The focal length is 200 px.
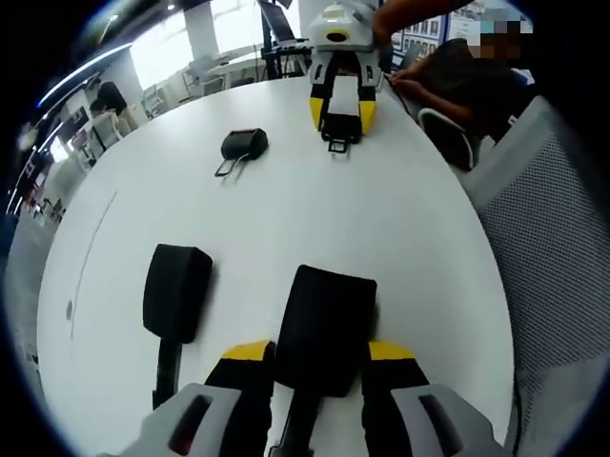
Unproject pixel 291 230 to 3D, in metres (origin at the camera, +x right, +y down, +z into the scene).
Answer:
(-0.019, -0.011, 0.167)

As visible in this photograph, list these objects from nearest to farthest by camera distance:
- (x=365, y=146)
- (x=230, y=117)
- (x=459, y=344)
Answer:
(x=459, y=344)
(x=365, y=146)
(x=230, y=117)

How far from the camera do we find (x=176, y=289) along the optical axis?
115 mm

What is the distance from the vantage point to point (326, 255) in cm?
15.4

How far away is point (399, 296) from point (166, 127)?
0.607 metres

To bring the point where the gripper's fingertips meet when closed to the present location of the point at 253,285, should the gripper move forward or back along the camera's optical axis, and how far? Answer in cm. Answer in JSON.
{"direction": "forward", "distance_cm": 2.9}

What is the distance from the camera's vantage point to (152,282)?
11.7 centimetres

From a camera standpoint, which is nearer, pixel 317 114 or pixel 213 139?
pixel 317 114

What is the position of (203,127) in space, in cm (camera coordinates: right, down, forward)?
(-21.5, -22.7, 30.0)

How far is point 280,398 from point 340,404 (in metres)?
0.040

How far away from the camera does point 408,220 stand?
0.167 metres

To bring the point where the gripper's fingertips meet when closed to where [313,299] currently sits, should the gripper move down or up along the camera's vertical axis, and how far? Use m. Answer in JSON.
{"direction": "up", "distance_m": 0.028}

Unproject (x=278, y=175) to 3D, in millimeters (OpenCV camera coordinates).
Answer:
(-38, -72, 202)

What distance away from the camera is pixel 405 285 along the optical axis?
0.139 meters

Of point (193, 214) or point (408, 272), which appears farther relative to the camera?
point (193, 214)

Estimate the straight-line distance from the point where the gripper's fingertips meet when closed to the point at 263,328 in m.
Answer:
0.041

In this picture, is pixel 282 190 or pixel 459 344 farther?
pixel 282 190

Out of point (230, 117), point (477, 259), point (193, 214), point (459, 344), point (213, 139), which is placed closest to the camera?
point (459, 344)

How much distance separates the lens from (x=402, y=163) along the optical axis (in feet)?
0.683

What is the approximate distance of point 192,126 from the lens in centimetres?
31.4

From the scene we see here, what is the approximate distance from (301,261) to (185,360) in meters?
0.126

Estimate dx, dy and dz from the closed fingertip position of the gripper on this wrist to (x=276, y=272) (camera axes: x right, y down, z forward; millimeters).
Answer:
(-32, -37, 33)

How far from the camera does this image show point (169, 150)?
0.270 m

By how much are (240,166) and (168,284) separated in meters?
0.159

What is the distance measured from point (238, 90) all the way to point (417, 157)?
50.8 centimetres

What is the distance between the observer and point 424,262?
0.147 meters

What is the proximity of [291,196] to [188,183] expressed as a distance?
14.4 centimetres
